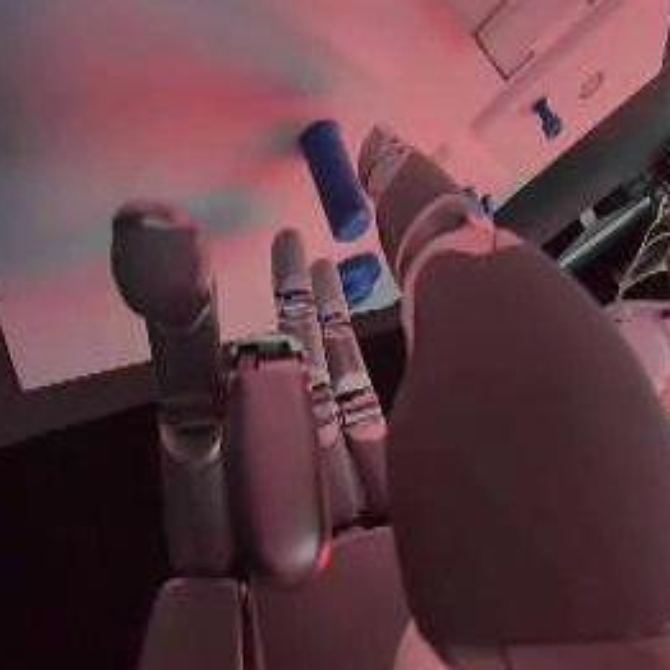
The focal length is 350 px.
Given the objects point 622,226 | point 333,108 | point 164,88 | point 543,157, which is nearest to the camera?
point 164,88

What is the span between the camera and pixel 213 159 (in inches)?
5.04

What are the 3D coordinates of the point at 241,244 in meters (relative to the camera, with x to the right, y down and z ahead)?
(-0.052, -0.039, 0.186)

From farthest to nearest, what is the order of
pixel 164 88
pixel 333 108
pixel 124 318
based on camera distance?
pixel 124 318 → pixel 333 108 → pixel 164 88

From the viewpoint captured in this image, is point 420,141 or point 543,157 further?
point 543,157

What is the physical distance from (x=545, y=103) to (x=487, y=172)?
2.83 inches

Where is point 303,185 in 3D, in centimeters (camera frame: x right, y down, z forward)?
(-1.8, -5.9, 16.7)

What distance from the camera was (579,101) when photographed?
18.4 cm

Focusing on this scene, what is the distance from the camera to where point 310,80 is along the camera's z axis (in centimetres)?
11.7

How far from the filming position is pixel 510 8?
9.5cm

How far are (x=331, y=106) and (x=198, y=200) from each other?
0.213 feet

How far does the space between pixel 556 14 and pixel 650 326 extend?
0.993 feet

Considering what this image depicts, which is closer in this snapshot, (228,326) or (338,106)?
(338,106)

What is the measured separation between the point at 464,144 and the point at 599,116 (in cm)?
16.7

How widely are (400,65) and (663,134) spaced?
542 millimetres

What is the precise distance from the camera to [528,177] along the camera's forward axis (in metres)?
0.28

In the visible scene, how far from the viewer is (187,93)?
10.0 cm

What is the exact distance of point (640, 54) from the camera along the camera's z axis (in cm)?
15.4

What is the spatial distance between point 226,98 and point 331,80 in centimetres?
4.1

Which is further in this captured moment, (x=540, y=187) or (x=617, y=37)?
(x=540, y=187)

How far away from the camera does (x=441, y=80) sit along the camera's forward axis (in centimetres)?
14.0

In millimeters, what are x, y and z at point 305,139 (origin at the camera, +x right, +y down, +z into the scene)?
(-14, -63, 132)

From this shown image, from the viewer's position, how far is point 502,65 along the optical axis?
0.12 m
